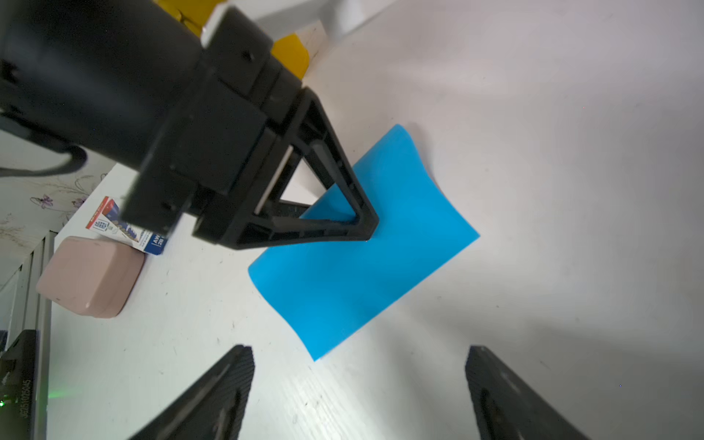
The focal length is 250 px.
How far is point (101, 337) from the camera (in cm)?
25.3
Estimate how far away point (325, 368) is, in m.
0.146
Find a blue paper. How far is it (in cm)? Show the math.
Location: (331, 285)
Endpoints: (273, 307), (434, 183)
Size in the image = √((434 - 273)² + (307 - 183)²) = 203 px
Physical size ≈ 11.8 cm
Depth = focal length · physical size / size in the image = 250 · 11.8 / 203 = 14.5 cm
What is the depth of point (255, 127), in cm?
8.1
